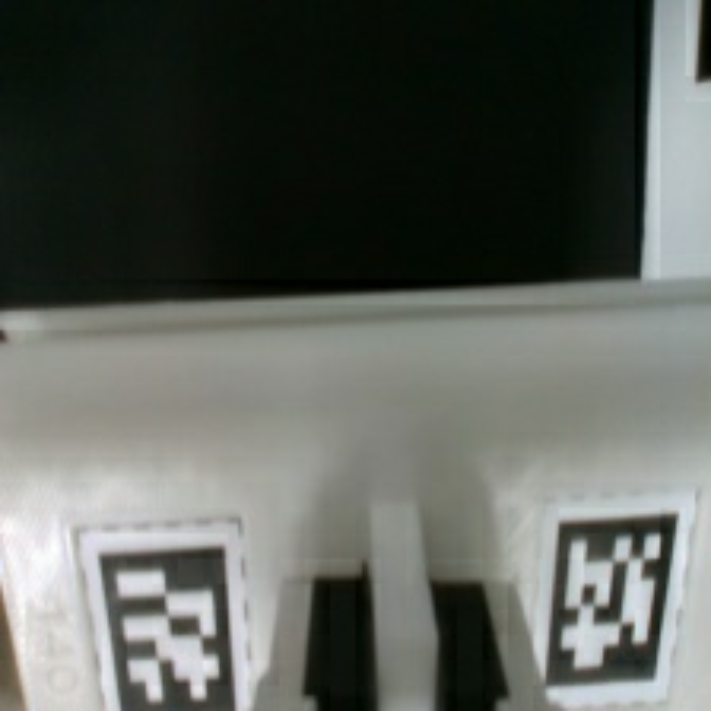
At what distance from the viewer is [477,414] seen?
0.255 feet

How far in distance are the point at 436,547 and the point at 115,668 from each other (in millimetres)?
55

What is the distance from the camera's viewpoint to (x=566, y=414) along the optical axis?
0.078 m

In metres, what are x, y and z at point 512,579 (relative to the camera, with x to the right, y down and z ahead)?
(0.025, 0.021, 0.082)

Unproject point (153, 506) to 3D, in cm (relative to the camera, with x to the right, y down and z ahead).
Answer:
(-3.2, 1.4, 7.9)

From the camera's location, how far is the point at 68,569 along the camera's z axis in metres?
0.081

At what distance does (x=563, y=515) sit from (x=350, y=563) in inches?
1.36

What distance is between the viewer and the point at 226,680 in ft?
0.280

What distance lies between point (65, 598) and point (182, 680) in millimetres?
20

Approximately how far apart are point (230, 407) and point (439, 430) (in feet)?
0.106

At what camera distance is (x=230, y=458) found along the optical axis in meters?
0.078

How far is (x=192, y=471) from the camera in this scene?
0.078 metres

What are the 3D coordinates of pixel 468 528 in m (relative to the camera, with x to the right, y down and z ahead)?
(0.017, 0.016, 0.081)

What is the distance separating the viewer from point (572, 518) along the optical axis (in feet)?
0.266

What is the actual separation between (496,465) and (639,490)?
0.023m

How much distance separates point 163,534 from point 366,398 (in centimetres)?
3.5

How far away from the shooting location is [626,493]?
8.1cm

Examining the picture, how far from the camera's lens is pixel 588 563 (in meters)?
0.083
